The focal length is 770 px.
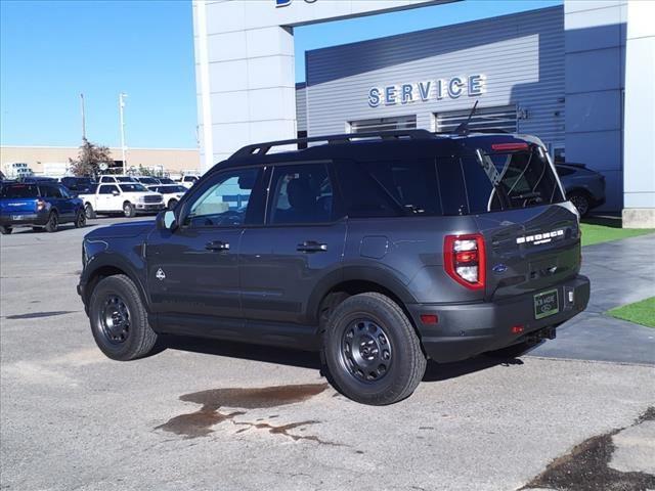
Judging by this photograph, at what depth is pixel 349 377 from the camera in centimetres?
610

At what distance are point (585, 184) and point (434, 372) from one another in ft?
53.6

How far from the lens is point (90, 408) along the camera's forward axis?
6.40 meters

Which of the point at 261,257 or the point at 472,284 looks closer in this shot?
the point at 472,284

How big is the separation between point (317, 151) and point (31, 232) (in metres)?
24.3

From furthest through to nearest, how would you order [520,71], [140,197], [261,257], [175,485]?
1. [140,197]
2. [520,71]
3. [261,257]
4. [175,485]

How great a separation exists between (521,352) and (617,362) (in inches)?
34.2

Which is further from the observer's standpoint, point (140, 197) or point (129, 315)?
point (140, 197)

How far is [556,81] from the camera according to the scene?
27578mm

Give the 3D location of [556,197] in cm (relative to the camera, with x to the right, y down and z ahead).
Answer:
(191, -40, 648)

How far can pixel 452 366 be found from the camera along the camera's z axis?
23.1ft

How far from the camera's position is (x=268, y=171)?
673cm

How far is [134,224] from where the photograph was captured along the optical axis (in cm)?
797

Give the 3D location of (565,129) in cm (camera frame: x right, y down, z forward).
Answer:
(761, -371, 2473)

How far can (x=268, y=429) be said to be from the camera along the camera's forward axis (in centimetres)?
561

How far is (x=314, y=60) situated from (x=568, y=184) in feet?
54.2

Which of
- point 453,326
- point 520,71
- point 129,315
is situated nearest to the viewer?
point 453,326

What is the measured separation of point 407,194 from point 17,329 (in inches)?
245

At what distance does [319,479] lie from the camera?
462cm

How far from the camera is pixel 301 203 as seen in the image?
21.2 ft

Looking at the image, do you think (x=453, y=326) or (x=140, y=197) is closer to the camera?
(x=453, y=326)

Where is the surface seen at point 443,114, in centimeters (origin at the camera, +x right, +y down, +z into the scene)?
(476, -539, 3173)

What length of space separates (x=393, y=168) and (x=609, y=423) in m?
2.42
